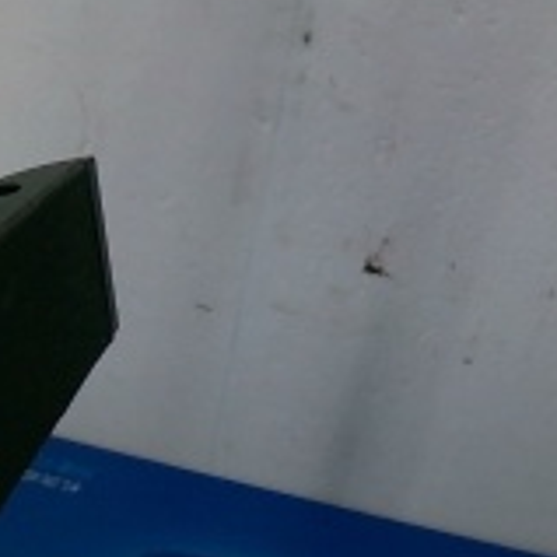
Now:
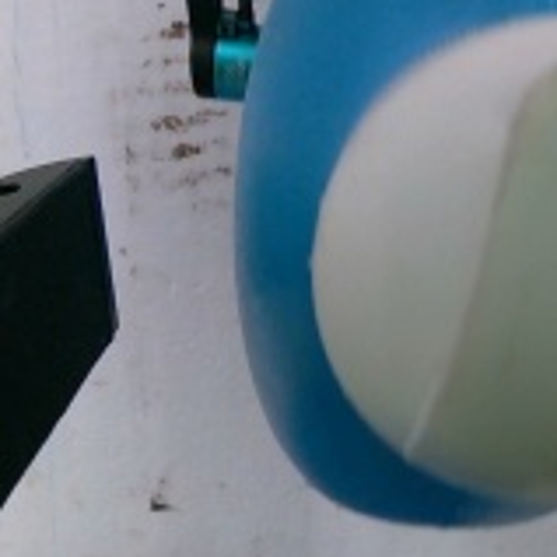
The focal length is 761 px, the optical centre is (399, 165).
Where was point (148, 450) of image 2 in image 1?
[380, 200]
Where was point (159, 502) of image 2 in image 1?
[374, 264]
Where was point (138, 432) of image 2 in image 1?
[374, 177]
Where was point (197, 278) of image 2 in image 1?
[494, 15]
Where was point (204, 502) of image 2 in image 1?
[427, 279]
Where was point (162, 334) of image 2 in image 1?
[434, 70]
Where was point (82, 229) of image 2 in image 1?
on the gripper
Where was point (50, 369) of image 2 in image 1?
on the gripper
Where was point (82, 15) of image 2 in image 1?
out of view
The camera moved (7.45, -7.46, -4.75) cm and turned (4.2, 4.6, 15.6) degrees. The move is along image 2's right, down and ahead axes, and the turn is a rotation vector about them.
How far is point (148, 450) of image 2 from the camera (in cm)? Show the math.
Same point in image 1: (380, 200)
Lens distortion: small
Without the rotation = (380, 200) rotated by (-4.2, -4.6, -15.6) degrees = (337, 268)
Disparity in x = 337 - 148 = 189 px
Pixels from centre = 337 - 399 = -62 px
Depth = (focal length * move right - pixels from centre * move ahead) / disparity = (761 * 7.45 - (-62) * (-4.75)) / 189 = (5669.45 - 294.5) / 189 = 5374.95 / 189 = 28.4 cm
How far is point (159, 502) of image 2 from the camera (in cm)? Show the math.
Same point in image 1: (374, 264)
Lens distortion: small
Without the rotation = (374, 264) rotated by (-4.2, -4.6, -15.6) degrees = (348, 333)
Disparity in x = 348 - 159 = 189 px
Pixels from centre = 348 - 399 = -51 px
Depth = (focal length * move right - pixels from centre * move ahead) / disparity = (761 * 7.45 - (-51) * (-4.75)) / 189 = (5669.45 - 242.25) / 189 = 5427.2 / 189 = 28.7 cm
